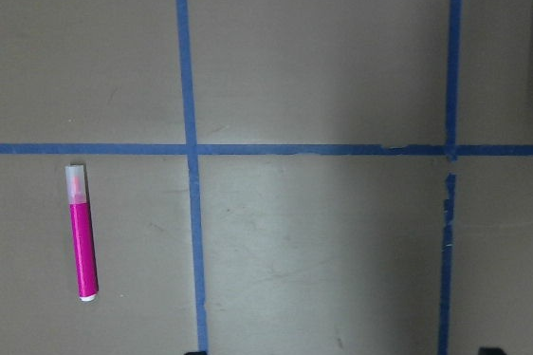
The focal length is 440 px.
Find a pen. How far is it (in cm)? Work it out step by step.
Location: (83, 233)
Endpoints: (74, 164), (89, 300)
Span in pixels = sqrt((89 - 74)**2 + (300 - 164)**2) = 137 px
Actual span ~ 13.3 cm
Depth = focal length * actual span / span in pixels = 440 * 13.3 / 137 = 42.7 cm
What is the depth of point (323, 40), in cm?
39.0
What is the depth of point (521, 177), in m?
0.410
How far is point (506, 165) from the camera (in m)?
0.408
